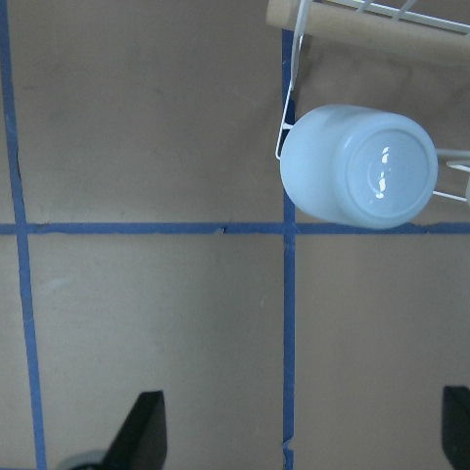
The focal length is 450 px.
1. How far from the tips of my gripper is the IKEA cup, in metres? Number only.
0.116
